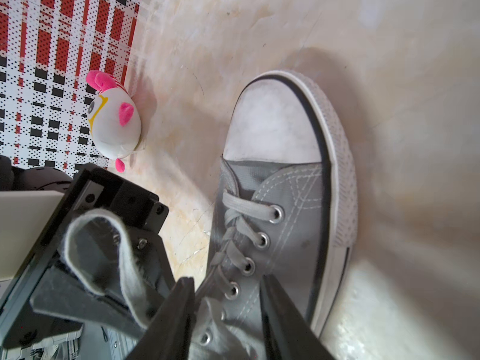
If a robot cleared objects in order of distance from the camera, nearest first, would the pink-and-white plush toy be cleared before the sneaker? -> no
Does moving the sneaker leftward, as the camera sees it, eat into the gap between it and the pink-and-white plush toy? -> yes
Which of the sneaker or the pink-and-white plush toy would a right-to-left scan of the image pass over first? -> the sneaker
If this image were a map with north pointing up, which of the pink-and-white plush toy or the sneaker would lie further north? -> the pink-and-white plush toy
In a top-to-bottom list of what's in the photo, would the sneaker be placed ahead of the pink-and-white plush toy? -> no
